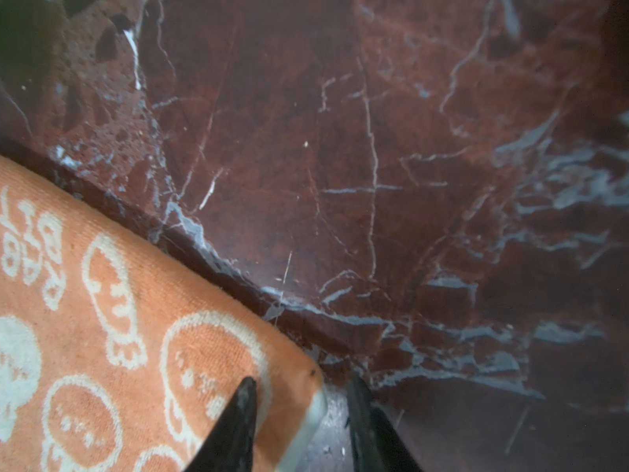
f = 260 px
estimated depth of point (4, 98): 14.1 centimeters
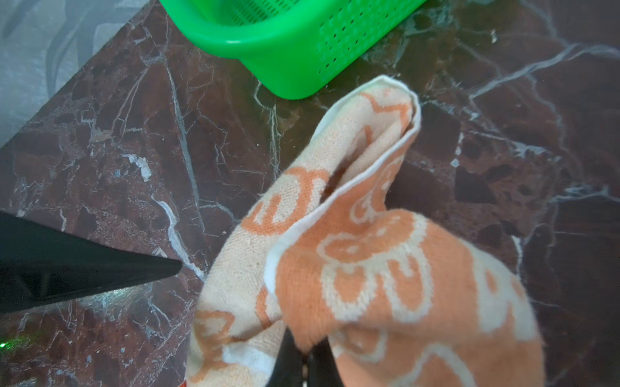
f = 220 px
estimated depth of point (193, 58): 26.6 centimeters
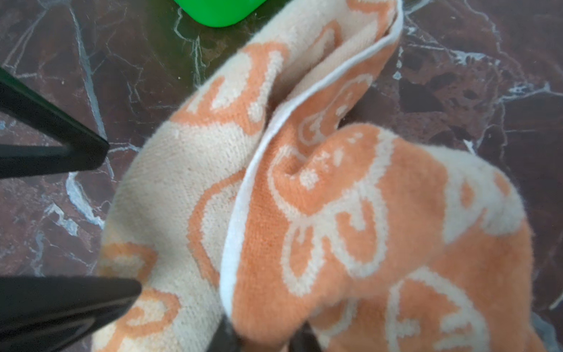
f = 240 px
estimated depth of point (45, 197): 17.3 centimeters
